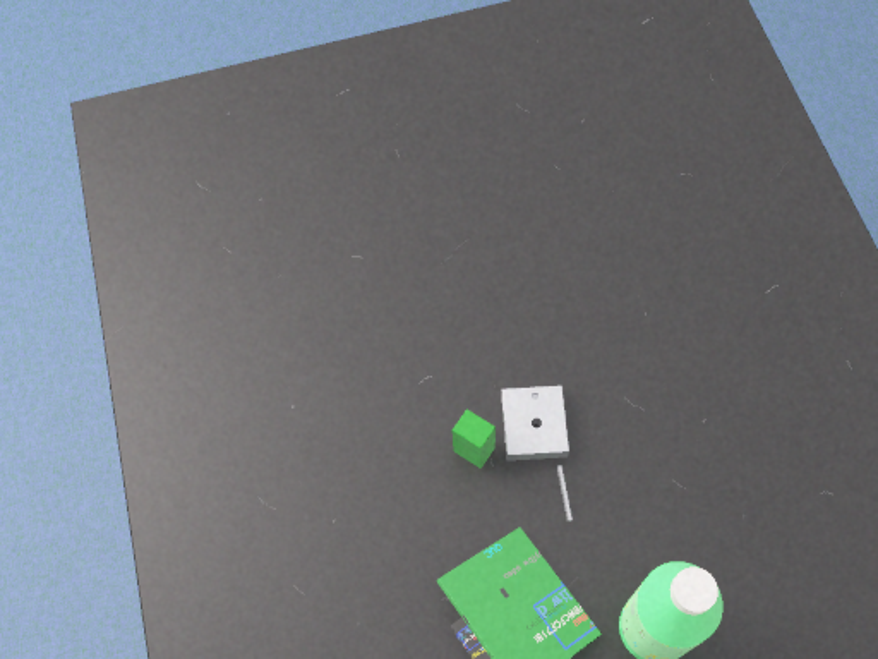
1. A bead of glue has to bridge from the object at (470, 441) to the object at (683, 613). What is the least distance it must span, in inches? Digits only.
6.7
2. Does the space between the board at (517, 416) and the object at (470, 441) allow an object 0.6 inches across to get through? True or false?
False
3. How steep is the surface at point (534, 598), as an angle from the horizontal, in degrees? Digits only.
20
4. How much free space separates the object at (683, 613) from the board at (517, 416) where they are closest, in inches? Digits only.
5.2
